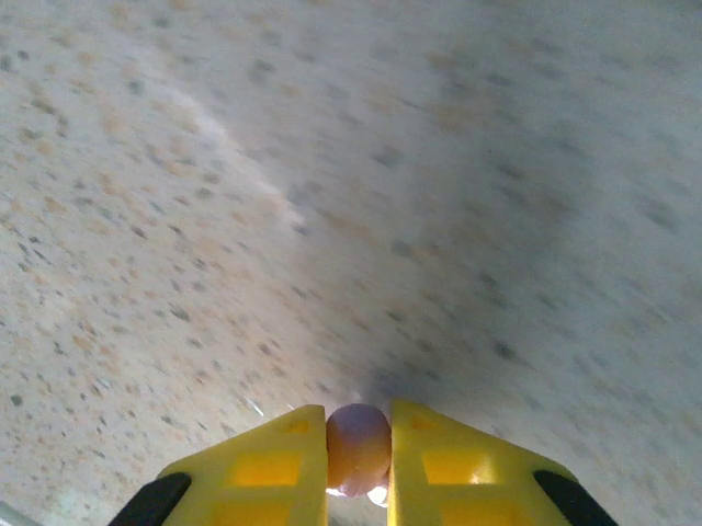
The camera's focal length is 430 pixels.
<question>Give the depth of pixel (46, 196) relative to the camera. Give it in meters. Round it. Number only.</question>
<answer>0.09</answer>
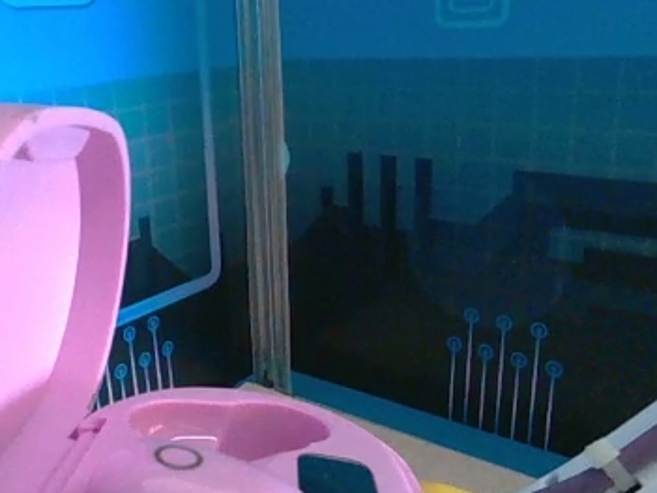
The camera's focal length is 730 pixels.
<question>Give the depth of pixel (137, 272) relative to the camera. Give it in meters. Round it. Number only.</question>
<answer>0.79</answer>
